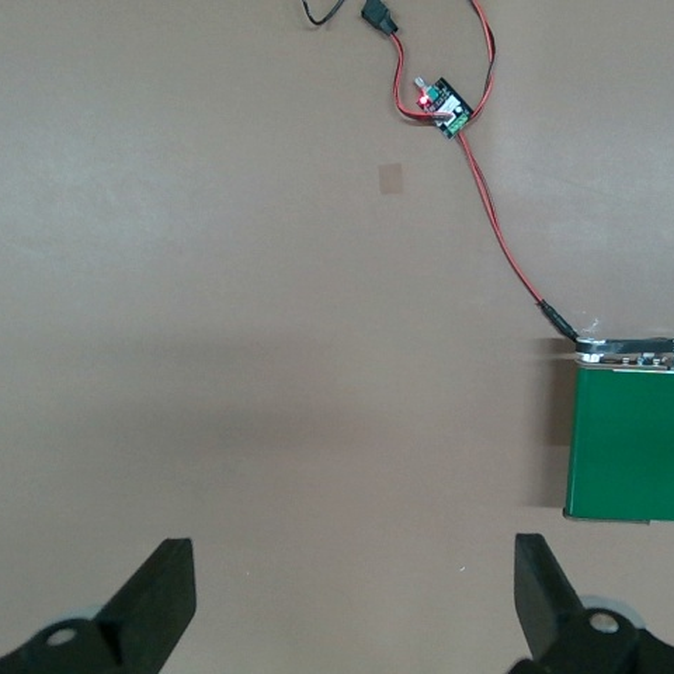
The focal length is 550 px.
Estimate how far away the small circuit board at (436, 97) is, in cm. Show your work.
Actual size: about 6.5 cm
Endpoints: (420, 79), (462, 127)
Size in pixels = sqrt((462 - 420)^2 + (127 - 79)^2) = 64 px
Depth = focal length * actual size / size in pixels = 550 * 6.5 / 64 = 55.9 cm
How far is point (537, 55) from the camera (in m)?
0.53
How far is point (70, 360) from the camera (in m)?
0.60
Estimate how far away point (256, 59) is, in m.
0.55
